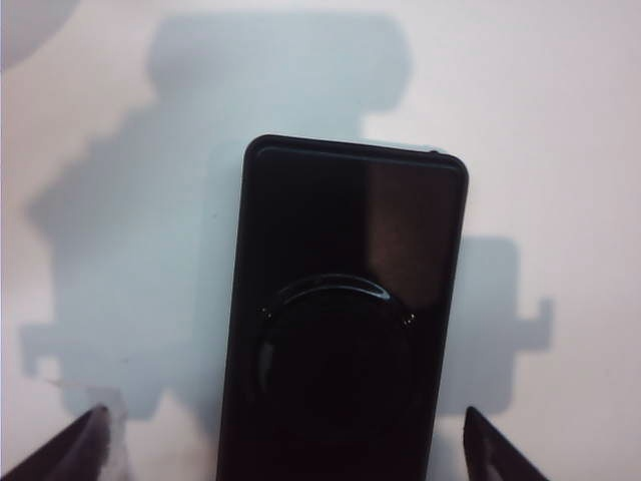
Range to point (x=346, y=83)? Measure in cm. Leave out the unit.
15.5

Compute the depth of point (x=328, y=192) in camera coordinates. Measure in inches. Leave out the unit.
5.6

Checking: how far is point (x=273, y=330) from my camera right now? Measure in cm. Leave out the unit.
14.6

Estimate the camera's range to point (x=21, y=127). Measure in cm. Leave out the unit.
15.3

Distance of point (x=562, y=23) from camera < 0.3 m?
yes

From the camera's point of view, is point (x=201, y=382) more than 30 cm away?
no

